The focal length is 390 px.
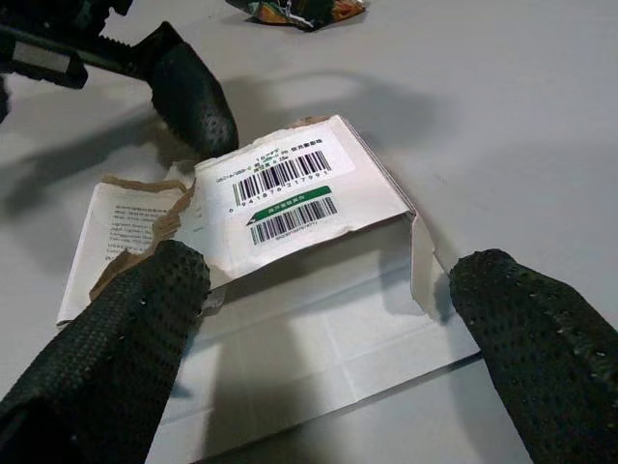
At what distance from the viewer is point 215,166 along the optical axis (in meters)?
0.153

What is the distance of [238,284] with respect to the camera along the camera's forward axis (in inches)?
4.89

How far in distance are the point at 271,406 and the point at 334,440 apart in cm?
1.7

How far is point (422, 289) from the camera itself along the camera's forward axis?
0.104 m

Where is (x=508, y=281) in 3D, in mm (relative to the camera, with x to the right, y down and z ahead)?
(41, 11, 79)

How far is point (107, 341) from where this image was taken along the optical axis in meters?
0.062

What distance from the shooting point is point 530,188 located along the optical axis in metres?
0.133

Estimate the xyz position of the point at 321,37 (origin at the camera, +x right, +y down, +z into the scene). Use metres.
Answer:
(0.008, -0.136, 0.275)

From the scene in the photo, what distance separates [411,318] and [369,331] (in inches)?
0.47

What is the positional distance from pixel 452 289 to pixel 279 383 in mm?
51

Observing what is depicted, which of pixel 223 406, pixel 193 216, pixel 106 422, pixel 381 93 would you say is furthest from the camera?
pixel 381 93

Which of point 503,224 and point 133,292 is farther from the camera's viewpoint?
point 503,224

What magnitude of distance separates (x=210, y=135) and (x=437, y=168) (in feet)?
0.301

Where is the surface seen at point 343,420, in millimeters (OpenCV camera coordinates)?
(8, 46, 92)

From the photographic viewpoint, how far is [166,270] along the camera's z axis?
3.32 inches

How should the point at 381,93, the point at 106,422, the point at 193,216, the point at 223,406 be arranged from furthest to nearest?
the point at 381,93
the point at 193,216
the point at 223,406
the point at 106,422

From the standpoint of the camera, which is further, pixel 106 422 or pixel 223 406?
pixel 223 406

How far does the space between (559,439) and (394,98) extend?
0.162 meters

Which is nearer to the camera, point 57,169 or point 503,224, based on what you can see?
point 503,224

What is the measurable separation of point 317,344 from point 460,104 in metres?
0.131

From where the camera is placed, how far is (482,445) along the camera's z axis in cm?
8.4

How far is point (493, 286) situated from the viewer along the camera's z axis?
8.3cm

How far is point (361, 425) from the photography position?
9.1cm
